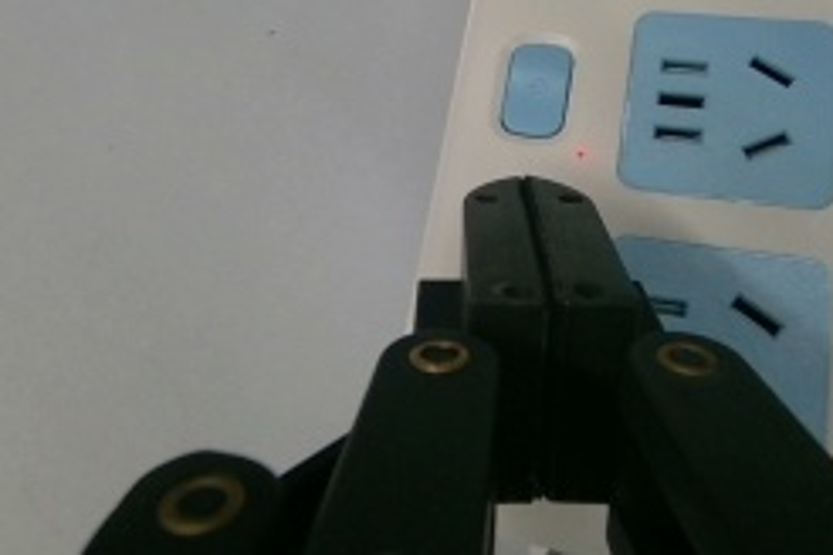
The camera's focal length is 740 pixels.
The z-distance from the camera to the blue switch at (540, 72) is 133 millimeters.
The z-distance from the camera to the power strip is 130 millimeters.
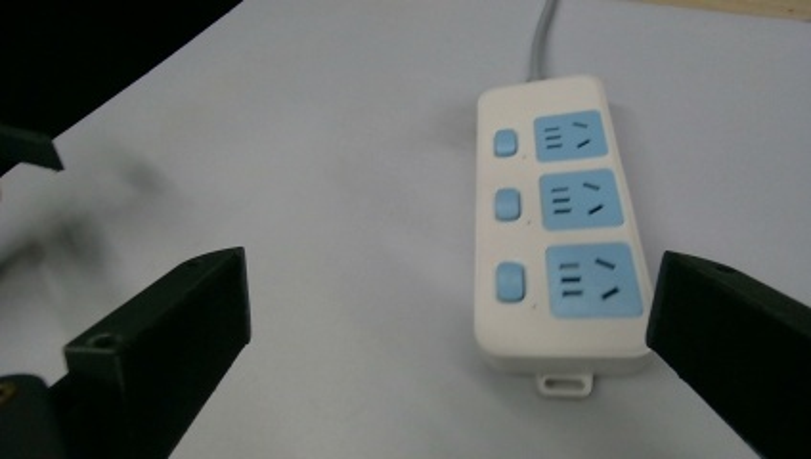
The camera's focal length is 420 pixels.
The z-distance from the camera to the power strip is 172 millimeters.
The z-distance from the camera to the white casing is 162 millimeters.
